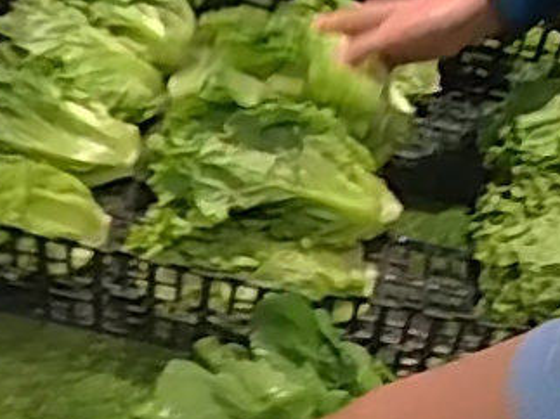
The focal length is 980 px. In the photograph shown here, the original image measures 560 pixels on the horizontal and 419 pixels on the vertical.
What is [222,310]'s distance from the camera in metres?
0.82

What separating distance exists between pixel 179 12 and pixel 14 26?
19.0cm

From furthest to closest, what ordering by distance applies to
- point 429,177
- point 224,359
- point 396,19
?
1. point 429,177
2. point 396,19
3. point 224,359

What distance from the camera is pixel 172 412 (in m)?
0.79

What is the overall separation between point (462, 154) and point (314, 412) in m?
0.49

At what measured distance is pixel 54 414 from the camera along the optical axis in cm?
80.9

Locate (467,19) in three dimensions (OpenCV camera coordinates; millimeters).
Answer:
(178, -181, 924)

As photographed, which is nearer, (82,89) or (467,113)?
(82,89)

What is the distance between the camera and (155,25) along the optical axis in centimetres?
110.5

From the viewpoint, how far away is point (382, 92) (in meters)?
0.91

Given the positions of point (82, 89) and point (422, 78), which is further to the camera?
point (422, 78)

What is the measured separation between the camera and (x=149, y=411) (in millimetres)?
793

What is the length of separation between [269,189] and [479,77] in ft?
1.43

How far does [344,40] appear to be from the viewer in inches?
36.46

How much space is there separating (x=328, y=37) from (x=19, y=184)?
12.21 inches

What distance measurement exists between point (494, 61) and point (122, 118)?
432 mm

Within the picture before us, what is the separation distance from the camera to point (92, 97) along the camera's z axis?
3.192ft

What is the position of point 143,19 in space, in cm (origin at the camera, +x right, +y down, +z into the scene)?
(-14.7, -20.6, 109.9)

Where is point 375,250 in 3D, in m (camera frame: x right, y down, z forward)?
(0.096, 0.041, 0.976)

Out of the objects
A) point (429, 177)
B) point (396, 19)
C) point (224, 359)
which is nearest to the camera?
point (224, 359)

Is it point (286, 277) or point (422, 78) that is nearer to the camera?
point (286, 277)

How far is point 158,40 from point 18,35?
14.9 centimetres

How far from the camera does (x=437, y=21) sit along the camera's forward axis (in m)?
0.92
